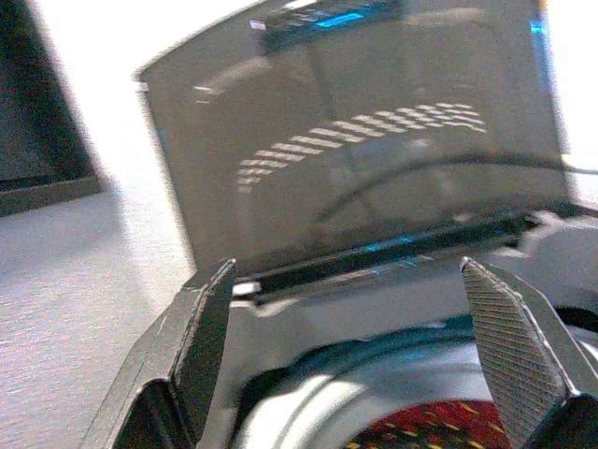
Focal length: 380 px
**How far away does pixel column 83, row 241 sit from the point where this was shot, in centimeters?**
51.0

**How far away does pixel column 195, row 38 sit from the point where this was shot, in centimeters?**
39.6

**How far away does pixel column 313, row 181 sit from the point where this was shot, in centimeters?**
42.3

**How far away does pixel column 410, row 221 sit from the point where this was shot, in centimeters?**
43.2

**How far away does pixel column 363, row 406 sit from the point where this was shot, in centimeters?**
48.6

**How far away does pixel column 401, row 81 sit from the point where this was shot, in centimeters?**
39.8

